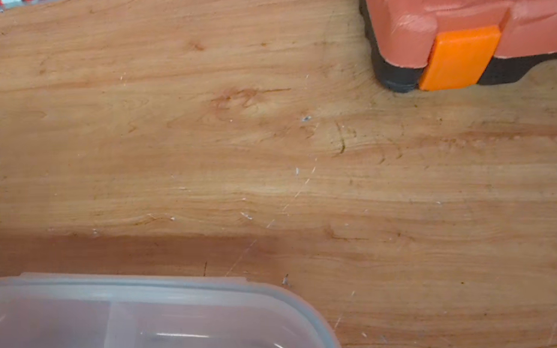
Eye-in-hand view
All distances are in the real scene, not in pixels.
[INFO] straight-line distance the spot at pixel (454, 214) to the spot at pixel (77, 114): 29 cm
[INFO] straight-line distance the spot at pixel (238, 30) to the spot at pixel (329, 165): 15 cm
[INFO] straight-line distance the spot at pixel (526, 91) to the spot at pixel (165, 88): 25 cm
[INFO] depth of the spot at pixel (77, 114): 33 cm
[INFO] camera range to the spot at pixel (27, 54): 37 cm
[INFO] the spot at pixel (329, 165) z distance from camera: 30 cm
